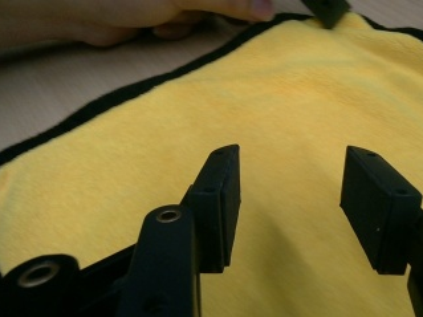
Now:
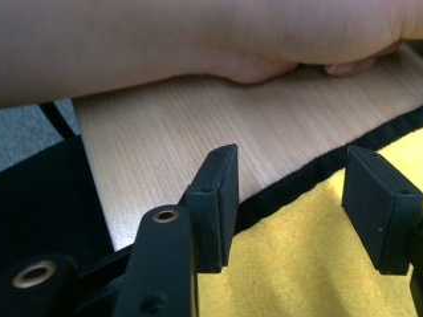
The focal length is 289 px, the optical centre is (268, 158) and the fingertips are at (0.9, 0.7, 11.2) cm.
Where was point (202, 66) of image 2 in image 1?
[56, 32]
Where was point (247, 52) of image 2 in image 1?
[85, 21]
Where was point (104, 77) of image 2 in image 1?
out of view
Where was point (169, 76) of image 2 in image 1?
[33, 43]
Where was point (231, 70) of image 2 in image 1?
[80, 35]
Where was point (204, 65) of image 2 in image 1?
[58, 31]
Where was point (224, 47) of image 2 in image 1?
[66, 17]
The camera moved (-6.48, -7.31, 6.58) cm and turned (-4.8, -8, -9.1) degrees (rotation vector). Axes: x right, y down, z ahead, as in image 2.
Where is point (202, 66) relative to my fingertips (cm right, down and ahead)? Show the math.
Same point in image 1: (56, 32)
Lens distortion: small
Without the rotation = (56, 32) rotated by (4.8, 8, 9.1) degrees = (128, -14)
Disparity in y = -14 − 66 = -80 px
Pixels from centre = -14 − 158 = -172 px
Depth = (focal length × move down − pixels from centre × move ahead) / disparity = (289 × (-7.31) − (-172) × 6.58) / (-80) = (-2112.59 − (-1131.76)) / (-80) = -980.83 / (-80) = 12.3 cm
Right of the camera = (x − centre x) × depth / focal length = (202 − 268) × 12.3 / 289 = -2.8 cm
Down from the camera = (y − centre y) × depth / focal length = (66 − 158) × 12.3 / 289 = -3.9 cm
From the fingertips = (right, down, depth) − fingertips = (-2.8, -3.9, 12.3) − (0.9, 0.7, 11.2) = (-3.7, -4.6, 1.1) cm
Would the fingertips close on that exact spot? no
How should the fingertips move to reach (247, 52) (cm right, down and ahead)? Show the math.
Same point in image 1: (85, 21)
Lens distortion: small
Without the rotation = (85, 21) rotated by (4.8, 8, 9.1) degrees = (155, -23)
Disparity in x = 155 − 247 = -92 px
Pixels from centre = 155 − 268 = -113 px
Depth = (focal length × move right − pixels from centre × move ahead) / disparity = (289 × (-6.48) − (-113) × 6.58) / (-92) = (-1872.72 − (-743.54)) / (-92) = -1129.18 / (-92) = 12.3 cm
Right of the camera = (x − centre x) × depth / focal length = (247 − 268) × 12.3 / 289 = -0.9 cm
Down from the camera = (y − centre y) × depth / focal length = (52 − 158) × 12.3 / 289 = -4.5 cm
From the fingertips = (right, down, depth) − fingertips = (-0.9, -4.5, 12.3) − (0.9, 0.7, 11.2) = (-1.8, -5.2, 1.1) cm
Would the fingertips close on that exact spot? no
